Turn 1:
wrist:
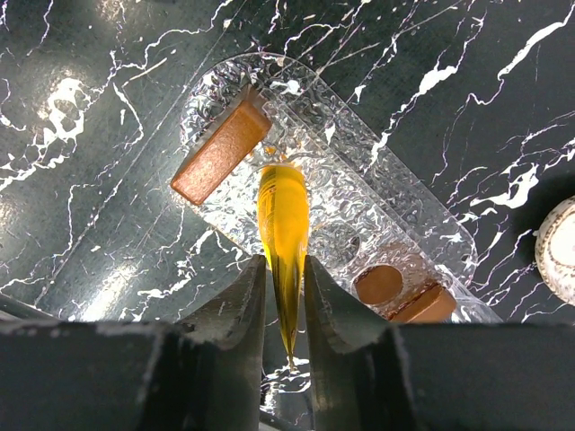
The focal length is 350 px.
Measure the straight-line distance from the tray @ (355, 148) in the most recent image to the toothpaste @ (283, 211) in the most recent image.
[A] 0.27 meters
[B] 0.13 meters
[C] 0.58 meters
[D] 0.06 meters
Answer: B
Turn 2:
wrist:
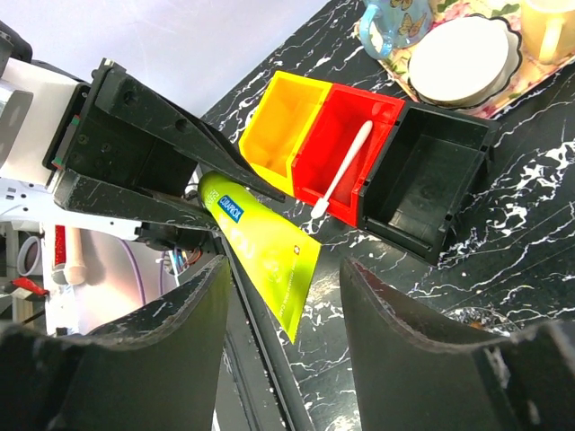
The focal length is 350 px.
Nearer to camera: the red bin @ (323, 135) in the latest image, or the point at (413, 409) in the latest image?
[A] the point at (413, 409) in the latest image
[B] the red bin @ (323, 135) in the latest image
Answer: A
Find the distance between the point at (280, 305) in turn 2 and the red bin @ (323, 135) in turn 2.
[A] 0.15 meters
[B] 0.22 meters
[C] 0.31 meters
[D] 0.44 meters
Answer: D
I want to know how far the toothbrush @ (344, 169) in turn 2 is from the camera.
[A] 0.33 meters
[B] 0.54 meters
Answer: B
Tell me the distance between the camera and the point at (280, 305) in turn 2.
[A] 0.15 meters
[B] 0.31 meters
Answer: A
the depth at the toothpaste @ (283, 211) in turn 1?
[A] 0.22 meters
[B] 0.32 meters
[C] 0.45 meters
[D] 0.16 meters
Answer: D
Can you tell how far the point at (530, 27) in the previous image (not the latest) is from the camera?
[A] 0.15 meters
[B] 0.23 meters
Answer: B
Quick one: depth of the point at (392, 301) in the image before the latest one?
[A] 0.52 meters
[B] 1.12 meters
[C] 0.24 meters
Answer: C
